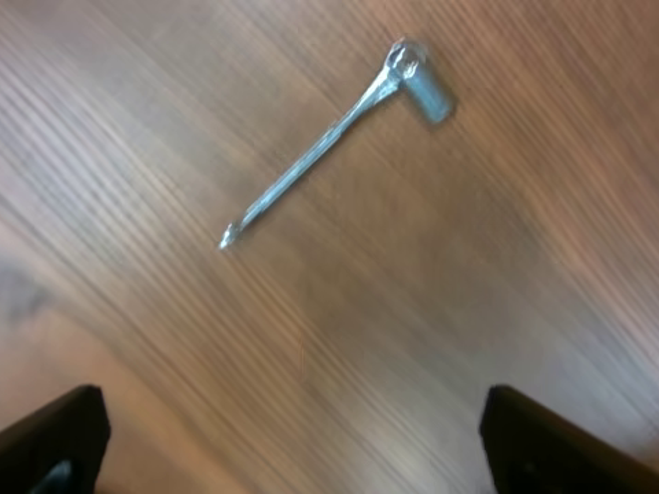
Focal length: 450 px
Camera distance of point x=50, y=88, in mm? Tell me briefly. Measured from the camera, point x=50, y=88 is 211 mm away.
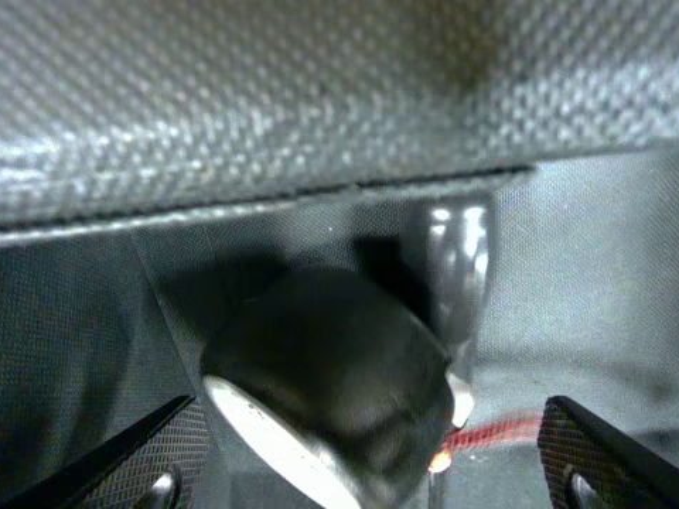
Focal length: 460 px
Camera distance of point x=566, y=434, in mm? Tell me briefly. Measured from the camera, point x=566, y=434 is 81 mm away.
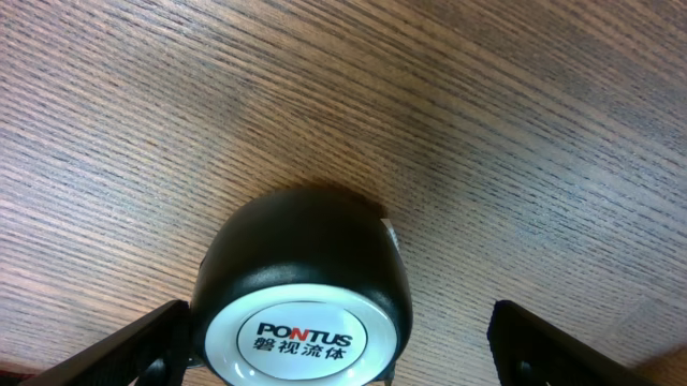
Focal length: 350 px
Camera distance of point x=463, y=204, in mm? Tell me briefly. Measured from the camera, point x=463, y=204 is 110 mm away.
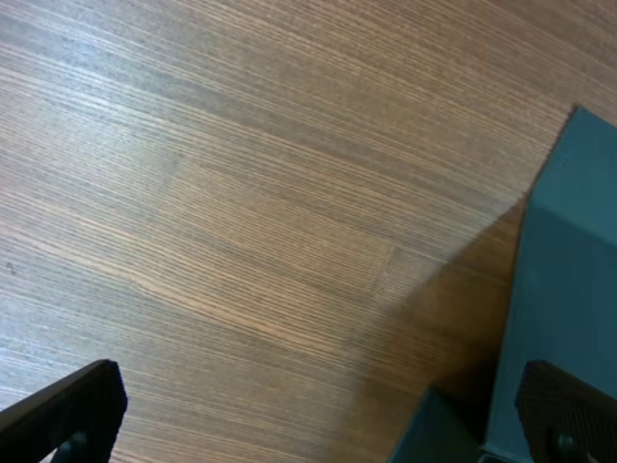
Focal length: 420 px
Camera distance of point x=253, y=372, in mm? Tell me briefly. Measured from the camera, point x=253, y=372 is 312 mm away.
